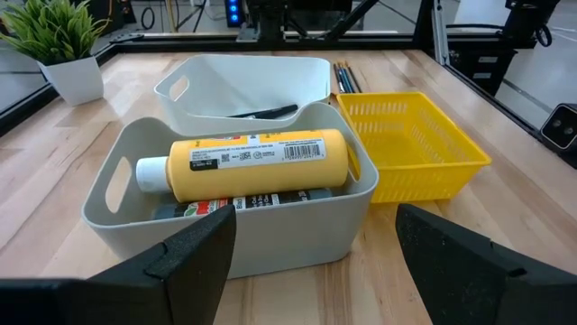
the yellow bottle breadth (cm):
5
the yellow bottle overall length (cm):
17
